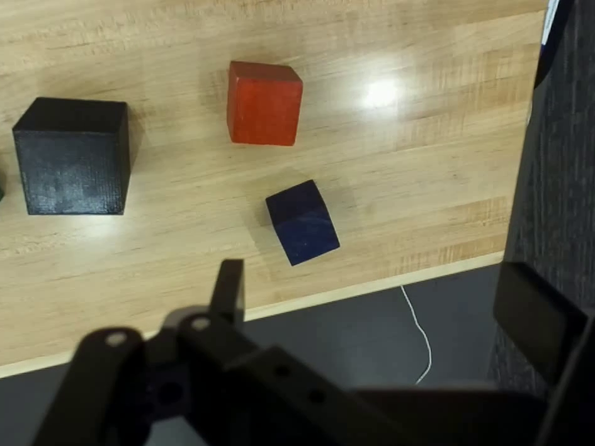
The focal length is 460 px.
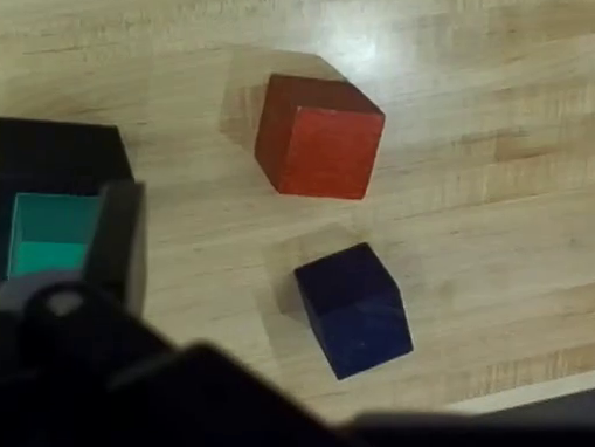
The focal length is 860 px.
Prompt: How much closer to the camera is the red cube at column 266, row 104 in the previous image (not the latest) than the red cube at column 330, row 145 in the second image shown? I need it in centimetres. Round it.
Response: 10 cm

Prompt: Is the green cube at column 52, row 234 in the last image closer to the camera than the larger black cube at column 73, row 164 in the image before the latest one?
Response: no

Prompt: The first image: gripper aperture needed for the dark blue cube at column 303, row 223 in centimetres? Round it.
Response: 5 cm

